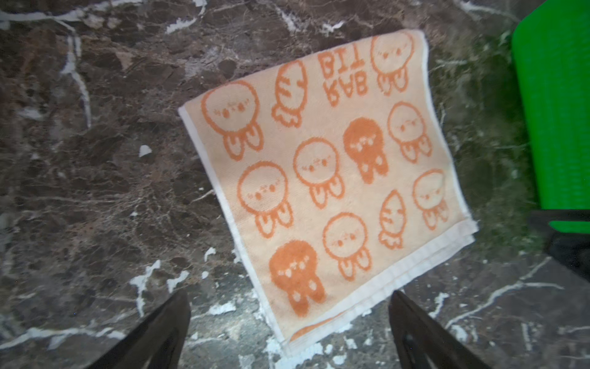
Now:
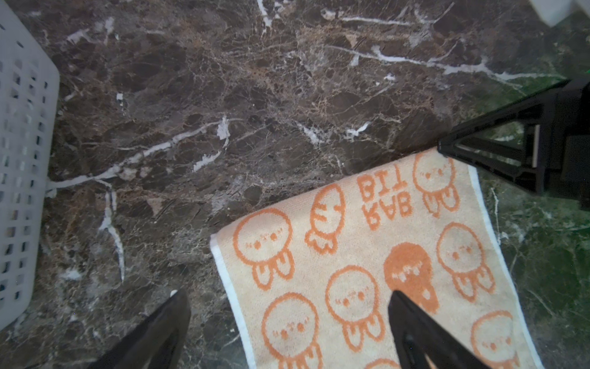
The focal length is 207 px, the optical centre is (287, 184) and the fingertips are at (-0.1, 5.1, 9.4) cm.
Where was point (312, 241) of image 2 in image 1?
[279, 116]
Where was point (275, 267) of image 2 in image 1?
[245, 139]
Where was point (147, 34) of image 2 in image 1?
out of view
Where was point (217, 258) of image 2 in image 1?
[188, 124]
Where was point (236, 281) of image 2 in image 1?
[209, 149]
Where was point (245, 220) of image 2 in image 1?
[215, 89]
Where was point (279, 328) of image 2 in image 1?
[253, 191]
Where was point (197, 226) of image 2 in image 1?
[169, 88]
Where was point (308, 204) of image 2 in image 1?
[272, 76]
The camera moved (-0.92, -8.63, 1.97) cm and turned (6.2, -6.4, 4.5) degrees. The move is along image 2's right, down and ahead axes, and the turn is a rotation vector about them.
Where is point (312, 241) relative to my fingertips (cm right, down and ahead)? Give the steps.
Match in image 1: (279, 116)
Lens distortion: small, but non-square pixels can throw off triangulation
Estimated depth ≈ 18.6 cm
Right of the camera ≈ 2.3 cm
Down from the camera ≈ 4.8 cm
From the fingertips = (right, down, depth) − fingertips = (2.3, 4.8, 18.6) − (-0.1, 5.1, 9.4) = (2.4, -0.3, 9.2) cm
Between the fingers? no
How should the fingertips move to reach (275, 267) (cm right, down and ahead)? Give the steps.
Match in image 1: (245, 139)
Lens distortion: small, but non-square pixels can throw off triangulation
Estimated depth ≈ 18.0 cm
Right of the camera ≈ -1.0 cm
Down from the camera ≈ 6.8 cm
From the fingertips = (right, down, depth) − fingertips = (-1.0, 6.8, 18.0) − (-0.1, 5.1, 9.4) = (-0.9, 1.7, 8.6) cm
Between the fingers? no
